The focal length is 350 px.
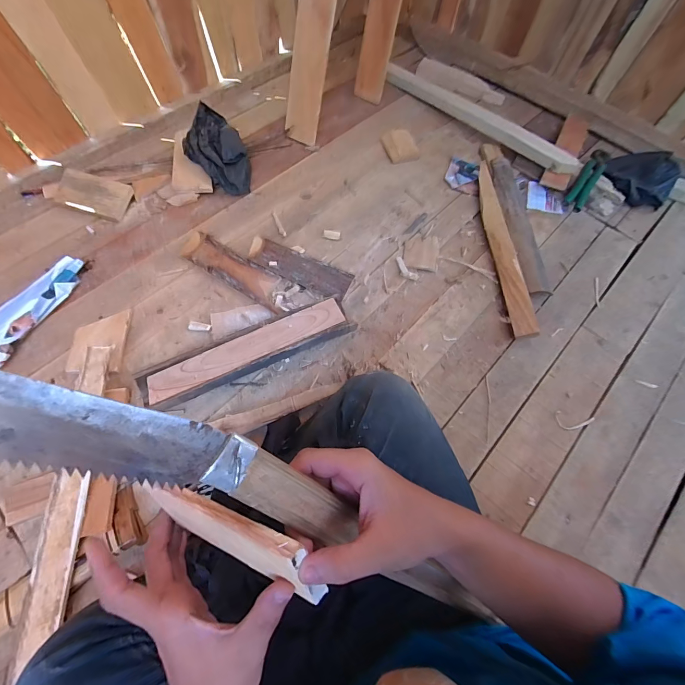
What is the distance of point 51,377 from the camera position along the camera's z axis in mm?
682

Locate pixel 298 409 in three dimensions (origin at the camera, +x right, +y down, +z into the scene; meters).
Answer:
(-0.083, 0.126, 0.650)

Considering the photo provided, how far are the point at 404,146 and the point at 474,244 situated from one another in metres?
0.385

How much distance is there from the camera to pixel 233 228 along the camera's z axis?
2.813 feet

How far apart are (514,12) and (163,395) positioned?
5.380 ft

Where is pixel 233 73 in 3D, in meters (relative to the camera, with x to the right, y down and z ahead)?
(-0.356, -0.879, 1.127)

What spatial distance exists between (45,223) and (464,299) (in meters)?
1.011

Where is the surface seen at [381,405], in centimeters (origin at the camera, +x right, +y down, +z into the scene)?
(5.3, 8.7, 47.3)

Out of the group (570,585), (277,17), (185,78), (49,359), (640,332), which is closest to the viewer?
(570,585)

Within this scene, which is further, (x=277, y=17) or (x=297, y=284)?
(x=277, y=17)

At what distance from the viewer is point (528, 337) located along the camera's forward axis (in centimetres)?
73.5

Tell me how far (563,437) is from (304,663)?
0.577m

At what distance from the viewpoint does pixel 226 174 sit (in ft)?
2.864

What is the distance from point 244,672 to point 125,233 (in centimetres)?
90.6

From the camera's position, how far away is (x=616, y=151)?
43.37 inches

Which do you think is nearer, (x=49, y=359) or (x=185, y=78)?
(x=49, y=359)

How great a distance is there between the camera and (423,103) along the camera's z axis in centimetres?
118.2

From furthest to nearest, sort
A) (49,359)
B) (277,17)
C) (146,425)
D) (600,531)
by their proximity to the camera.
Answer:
(277,17) → (49,359) → (600,531) → (146,425)

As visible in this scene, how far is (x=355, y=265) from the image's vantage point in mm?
835

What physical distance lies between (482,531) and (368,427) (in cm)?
22.1

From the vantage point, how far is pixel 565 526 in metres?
0.605

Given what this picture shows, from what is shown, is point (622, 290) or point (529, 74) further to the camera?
point (529, 74)

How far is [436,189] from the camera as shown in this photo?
96.7cm
